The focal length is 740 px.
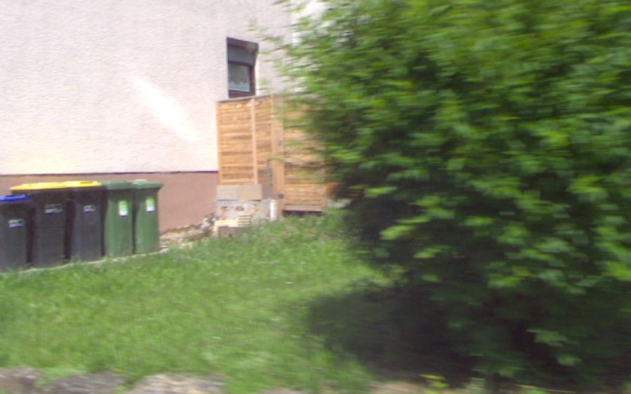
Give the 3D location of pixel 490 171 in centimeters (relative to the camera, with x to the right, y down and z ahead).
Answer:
(79, -12, 355)

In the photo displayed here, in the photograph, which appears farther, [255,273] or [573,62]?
[255,273]

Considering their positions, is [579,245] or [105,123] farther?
[105,123]

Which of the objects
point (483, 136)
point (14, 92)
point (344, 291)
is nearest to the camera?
point (483, 136)

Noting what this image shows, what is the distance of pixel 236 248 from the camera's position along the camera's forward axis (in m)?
10.4

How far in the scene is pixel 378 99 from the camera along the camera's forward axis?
12.9ft

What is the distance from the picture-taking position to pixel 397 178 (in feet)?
12.5

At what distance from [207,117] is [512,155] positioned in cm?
983

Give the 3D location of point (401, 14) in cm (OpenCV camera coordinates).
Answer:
(44, -91, 388)

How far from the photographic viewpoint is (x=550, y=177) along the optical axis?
11.6 ft

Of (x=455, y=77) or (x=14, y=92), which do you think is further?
(x=14, y=92)

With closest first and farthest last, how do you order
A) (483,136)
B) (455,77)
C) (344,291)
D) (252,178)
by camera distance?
(483,136), (455,77), (344,291), (252,178)

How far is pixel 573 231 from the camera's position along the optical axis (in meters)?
3.63

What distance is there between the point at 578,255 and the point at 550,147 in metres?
0.50

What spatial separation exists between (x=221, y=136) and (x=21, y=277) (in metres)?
5.97

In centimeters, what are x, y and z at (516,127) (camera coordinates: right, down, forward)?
(92, -31, 356)

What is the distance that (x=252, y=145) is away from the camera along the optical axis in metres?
12.8

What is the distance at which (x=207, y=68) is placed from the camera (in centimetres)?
1296

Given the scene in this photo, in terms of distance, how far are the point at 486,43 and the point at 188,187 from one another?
979 cm

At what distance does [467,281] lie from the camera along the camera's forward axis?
3.87 metres

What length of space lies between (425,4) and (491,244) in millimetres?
1152

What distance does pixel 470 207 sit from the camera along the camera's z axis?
3575 millimetres

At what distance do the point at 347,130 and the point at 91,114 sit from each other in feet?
24.7
